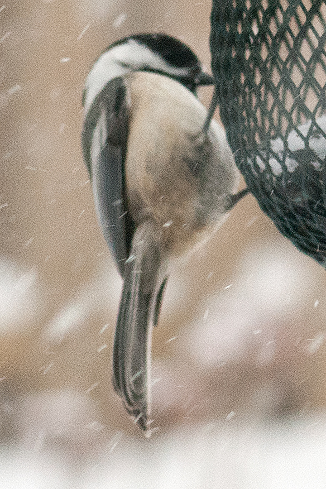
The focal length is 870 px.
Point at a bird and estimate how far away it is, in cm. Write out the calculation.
Position in the image: (152, 185)
Edges: (143, 429), (155, 33)
Size in pixels = √((155 - 143)² + (429 - 33)²) = 396 px
True size ≈ 12.1 cm
Depth = focal length × true size / size in pixels = 870 × 12.1 / 396 = 26.6 cm
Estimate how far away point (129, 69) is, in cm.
28.2
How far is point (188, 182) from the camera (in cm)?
25.5
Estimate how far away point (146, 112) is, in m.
0.262
